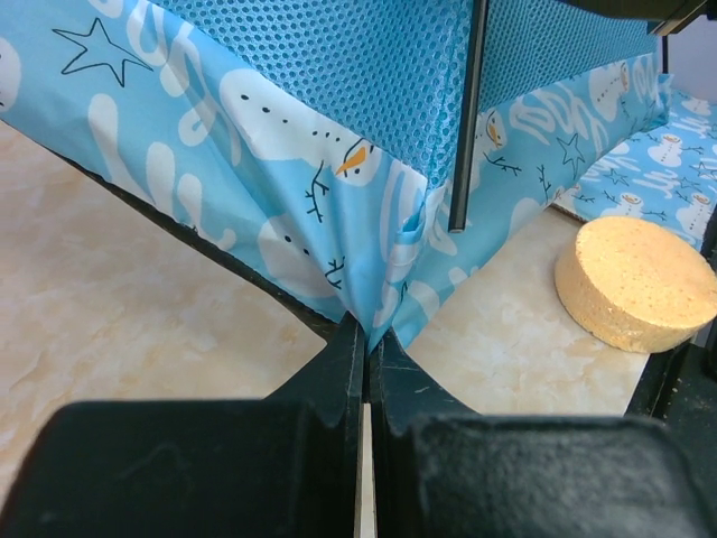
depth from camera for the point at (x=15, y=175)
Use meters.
0.367 meters
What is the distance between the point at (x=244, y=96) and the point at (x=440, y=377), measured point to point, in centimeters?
22.3 centimeters
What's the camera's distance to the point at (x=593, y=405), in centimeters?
29.3 centimeters
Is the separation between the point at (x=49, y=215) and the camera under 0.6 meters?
Yes
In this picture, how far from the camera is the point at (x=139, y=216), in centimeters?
35.3 centimeters
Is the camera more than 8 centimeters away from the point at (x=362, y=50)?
Yes
